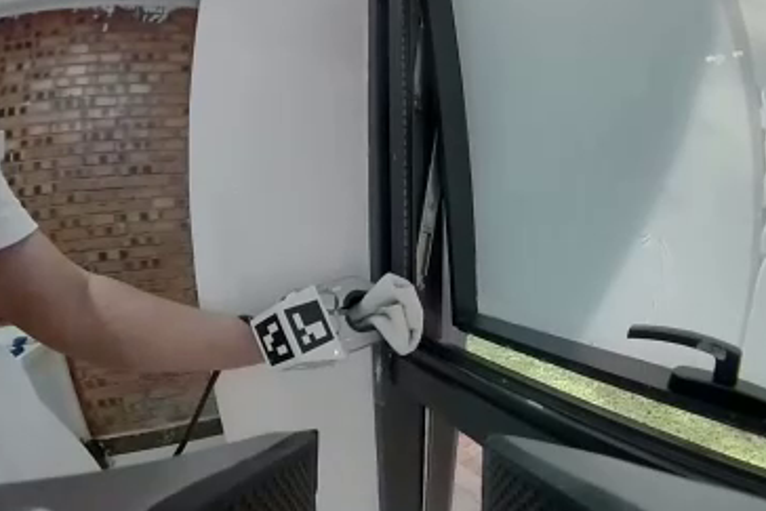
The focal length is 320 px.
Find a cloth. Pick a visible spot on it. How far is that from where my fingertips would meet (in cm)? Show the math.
Where the fingertips would meet: pixel (383, 432), depth ≈ 10.7 cm
Cloth: pixel (390, 310), depth ≈ 40.0 cm
Ahead = object depth − fingertip depth = 40.0 − 10.7 = 29.3 cm
Right of the fingertips ≈ -0.9 cm
Down from the fingertips ≈ -1.9 cm
Total distance = √(ahead² + right² + down²) = √(29.3² + (-0.9)² + (-1.9)²) = 29.4 cm
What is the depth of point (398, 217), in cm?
44.6
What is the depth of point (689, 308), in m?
0.266
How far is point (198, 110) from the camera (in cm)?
33.9
